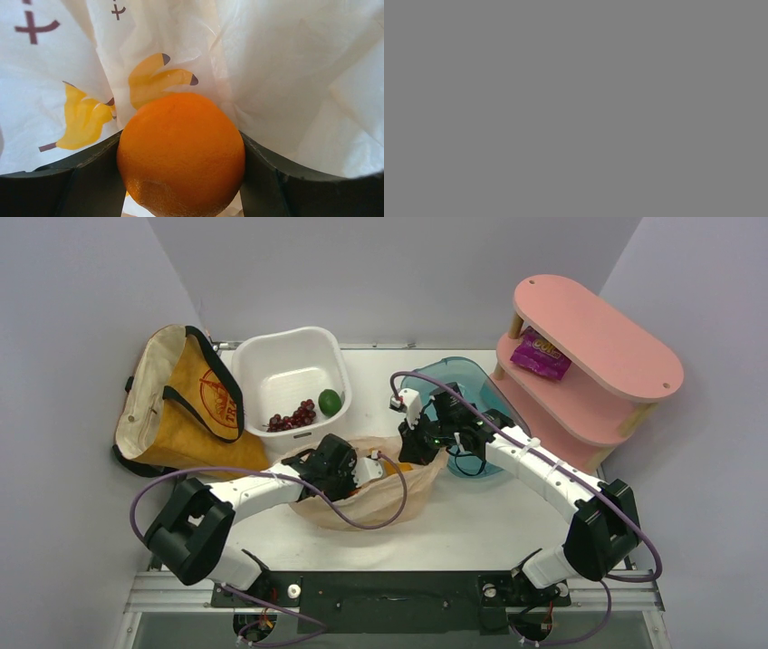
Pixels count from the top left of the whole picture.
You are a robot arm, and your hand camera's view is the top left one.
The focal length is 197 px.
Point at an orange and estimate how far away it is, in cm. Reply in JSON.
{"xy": [181, 154], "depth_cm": 9.5}
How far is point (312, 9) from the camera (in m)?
0.114
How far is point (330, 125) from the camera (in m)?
0.136
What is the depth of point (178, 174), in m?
0.092
